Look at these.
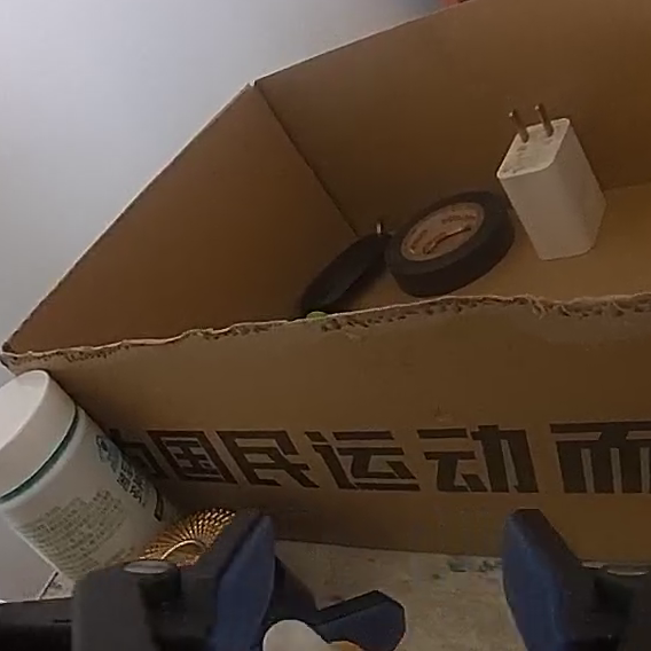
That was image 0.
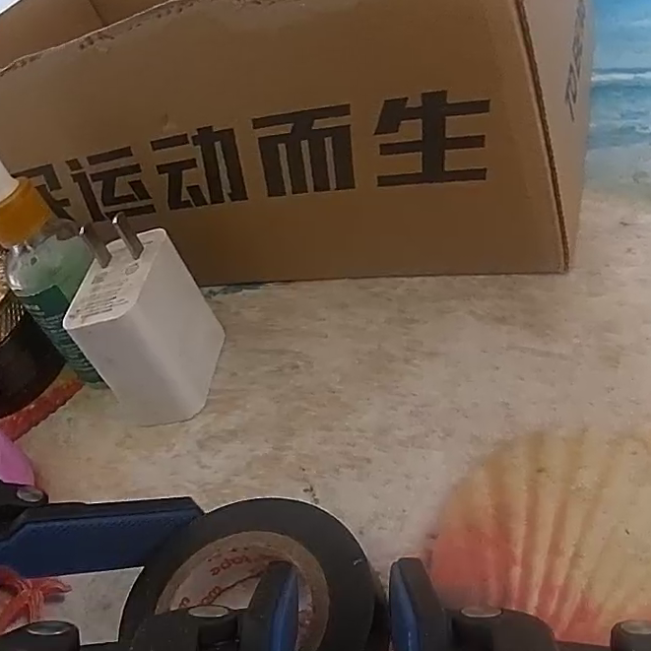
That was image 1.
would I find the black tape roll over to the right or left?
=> left
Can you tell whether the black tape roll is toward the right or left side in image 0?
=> right
